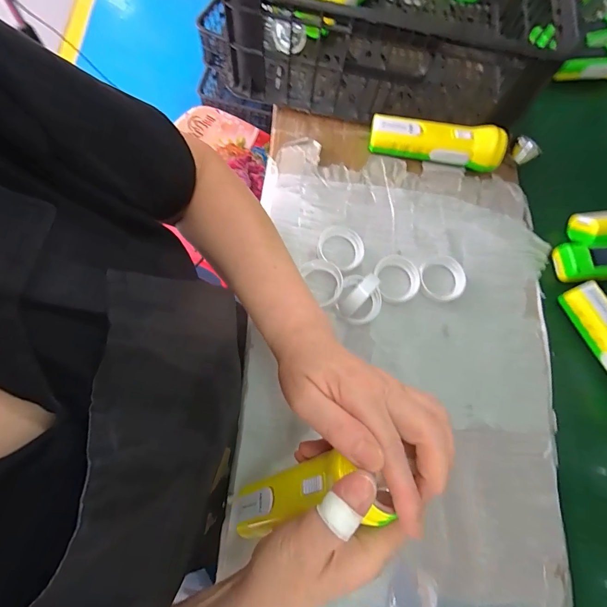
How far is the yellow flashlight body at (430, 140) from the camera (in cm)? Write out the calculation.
Edges: (369, 137), (506, 150)
True size ≈ 17.8 cm
Size in pixels = sqrt((506 - 369)^2 + (150 - 137)^2) = 138 px
Focal length ≈ 350 px
Distance = focal length * true size / size in pixels = 350 * 17.8 / 138 = 45.1 cm
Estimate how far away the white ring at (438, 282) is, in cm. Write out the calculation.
Edges: (420, 278), (466, 278)
True size ≈ 5.5 cm
Size in pixels = 466 - 420 = 46 px
Distance = focal length * true size / size in pixels = 350 * 5.5 / 46 = 41.8 cm
